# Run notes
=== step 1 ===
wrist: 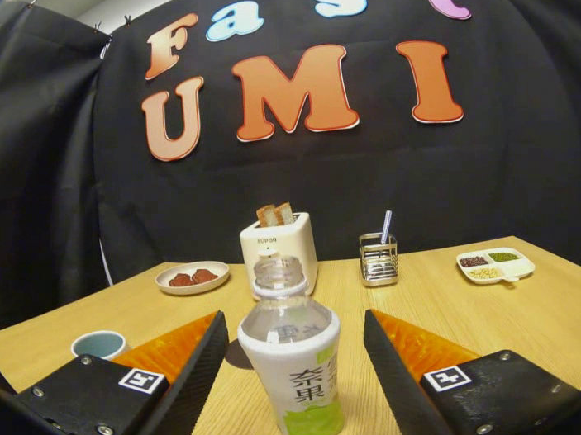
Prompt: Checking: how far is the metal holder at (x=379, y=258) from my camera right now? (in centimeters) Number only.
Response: 47.2

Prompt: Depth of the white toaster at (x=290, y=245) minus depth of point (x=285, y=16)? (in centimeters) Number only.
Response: -10.3

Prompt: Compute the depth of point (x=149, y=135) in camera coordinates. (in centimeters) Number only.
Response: 81.2

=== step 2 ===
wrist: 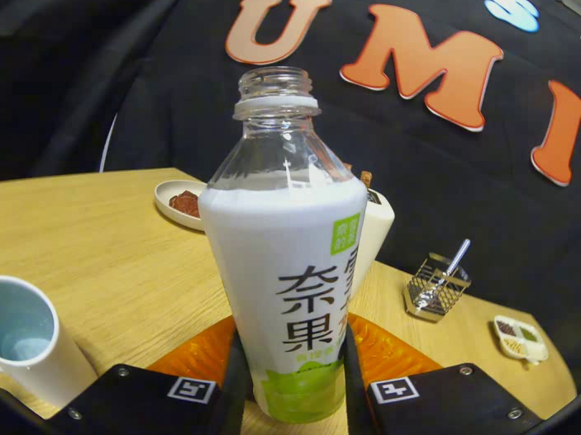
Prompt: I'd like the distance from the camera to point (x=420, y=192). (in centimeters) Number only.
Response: 55.3

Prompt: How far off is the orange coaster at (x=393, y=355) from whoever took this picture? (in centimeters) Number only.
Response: 9.2

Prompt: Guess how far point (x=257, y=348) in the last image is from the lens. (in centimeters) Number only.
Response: 9.6

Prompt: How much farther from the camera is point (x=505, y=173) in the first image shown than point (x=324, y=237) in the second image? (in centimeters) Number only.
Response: 47.4

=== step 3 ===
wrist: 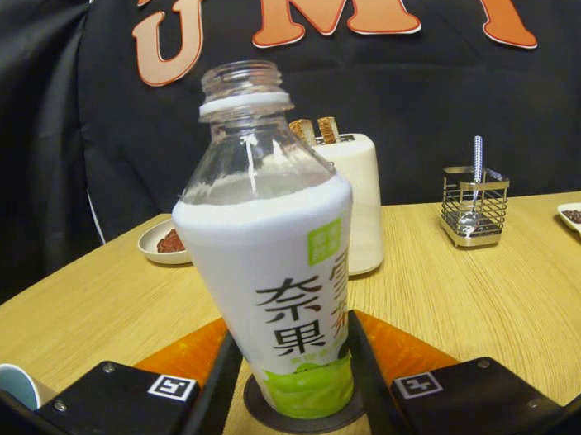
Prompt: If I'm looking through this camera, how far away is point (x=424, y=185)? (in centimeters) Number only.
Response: 53.8

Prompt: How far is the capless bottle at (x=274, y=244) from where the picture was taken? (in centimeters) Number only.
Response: 6.7

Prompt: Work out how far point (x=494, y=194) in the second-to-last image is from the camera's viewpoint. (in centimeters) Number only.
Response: 49.0

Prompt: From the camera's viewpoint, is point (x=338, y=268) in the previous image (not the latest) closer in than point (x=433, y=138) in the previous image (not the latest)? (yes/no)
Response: Yes

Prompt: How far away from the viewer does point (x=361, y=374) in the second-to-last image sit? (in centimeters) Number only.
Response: 8.2

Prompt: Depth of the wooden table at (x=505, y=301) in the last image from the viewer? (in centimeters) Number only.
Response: 19.8

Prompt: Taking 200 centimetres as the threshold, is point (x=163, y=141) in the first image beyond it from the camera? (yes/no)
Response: No

